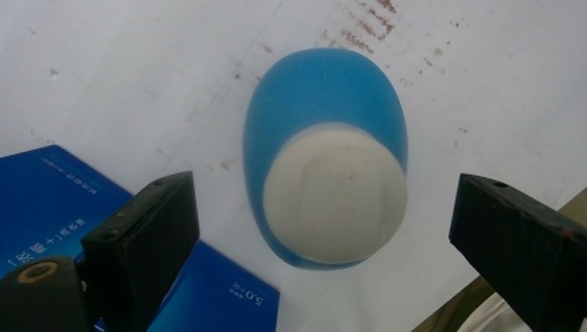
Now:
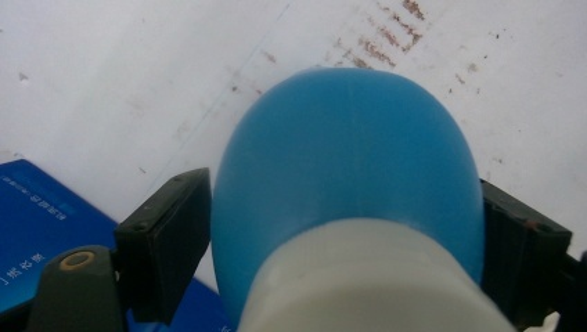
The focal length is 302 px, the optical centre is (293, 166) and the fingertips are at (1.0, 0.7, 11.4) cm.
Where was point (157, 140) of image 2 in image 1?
[171, 123]
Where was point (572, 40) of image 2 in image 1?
[518, 27]
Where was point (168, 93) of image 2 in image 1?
[180, 82]
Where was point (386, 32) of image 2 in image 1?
[364, 24]
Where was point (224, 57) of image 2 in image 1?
[228, 49]
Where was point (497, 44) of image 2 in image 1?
[457, 32]
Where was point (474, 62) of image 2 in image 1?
[439, 47]
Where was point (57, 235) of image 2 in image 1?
[91, 206]
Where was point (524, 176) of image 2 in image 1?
[485, 144]
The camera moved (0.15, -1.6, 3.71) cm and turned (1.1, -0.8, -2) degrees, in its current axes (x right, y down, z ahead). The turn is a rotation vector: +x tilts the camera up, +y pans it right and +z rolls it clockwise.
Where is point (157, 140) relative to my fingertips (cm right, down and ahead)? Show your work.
Same point in image 1: (171, 123)
Lens distortion: small
With the camera's turn undone = (171, 123) rotated by (-1.1, 0.8, 2) degrees = (178, 125)
Shift in x = 178 - 157 = 21 px
Pixels from centre = 178 - 293 = -115 px
Depth = (focal length * move right - pixels from centre * move ahead) / shift = (302 * 0.15 - (-115) * 3.71) / 21 = (45.3 - (-426.65)) / 21 = 471.95 / 21 = 22.5 cm
Right of the camera = (x - centre x) * depth / focal length = (157 - 293) * 22.5 / 302 = -10.1 cm
Down from the camera = (y - centre y) * depth / focal length = (140 - 166) * 22.5 / 302 = -1.9 cm
Offset = (right, down, depth) - fingertips = (-10.1, -1.9, 22.5) - (1.0, 0.7, 11.4) = (-11.1, -2.6, 11.1) cm
Is that point where the fingertips would close? no
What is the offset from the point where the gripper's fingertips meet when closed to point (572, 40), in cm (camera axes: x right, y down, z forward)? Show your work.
Same point in image 1: (518, 27)
Lens distortion: small
With the camera's turn undone = (518, 27) rotated by (-1.1, 0.8, 2) degrees = (527, 41)
Shift in x = 527 - 572 = -45 px
Pixels from centre = 527 - 293 = 234 px
Depth = (focal length * move right - pixels from centre * move ahead) / shift = (302 * 0.15 - 234 * 3.71) / (-45) = (45.3 - 868.14) / (-45) = -822.84 / (-45) = 18.3 cm
Right of the camera = (x - centre x) * depth / focal length = (572 - 293) * 18.3 / 302 = 16.9 cm
Down from the camera = (y - centre y) * depth / focal length = (40 - 166) * 18.3 / 302 = -7.6 cm
Offset = (right, down, depth) - fingertips = (16.9, -7.6, 18.3) - (1.0, 0.7, 11.4) = (15.9, -8.3, 6.9) cm
Is that point where the fingertips would close? no
